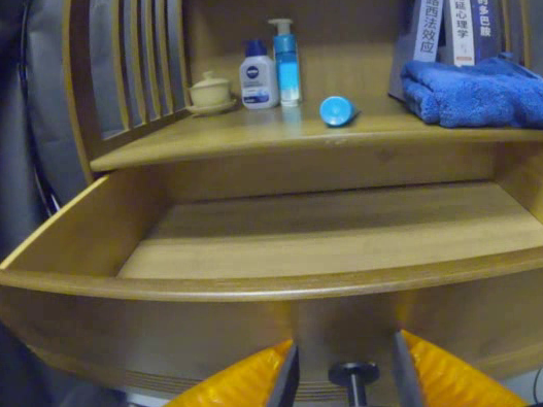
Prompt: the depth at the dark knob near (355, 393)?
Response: About 11.7 centimeters.

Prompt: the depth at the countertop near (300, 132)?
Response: About 32.9 centimeters.

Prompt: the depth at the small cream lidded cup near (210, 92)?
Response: About 54.4 centimeters.

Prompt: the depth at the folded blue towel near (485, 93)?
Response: About 25.5 centimeters.

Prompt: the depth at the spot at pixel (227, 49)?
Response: About 59.7 centimeters.

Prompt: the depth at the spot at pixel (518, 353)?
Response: About 13.2 centimeters.

